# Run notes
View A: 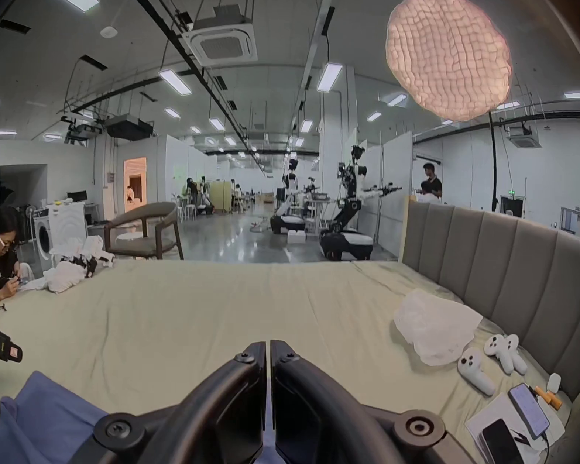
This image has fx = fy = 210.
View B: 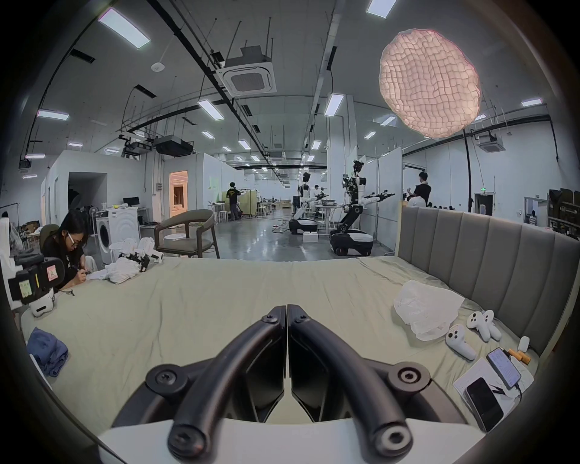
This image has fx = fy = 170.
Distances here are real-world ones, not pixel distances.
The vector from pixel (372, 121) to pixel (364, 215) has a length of 4.6m.
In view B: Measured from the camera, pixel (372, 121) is 5.5m away.
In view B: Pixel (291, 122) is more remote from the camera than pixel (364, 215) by 2.4m.
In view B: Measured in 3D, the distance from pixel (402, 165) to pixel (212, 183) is 7.0m.
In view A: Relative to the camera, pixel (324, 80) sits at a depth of 3.7m.
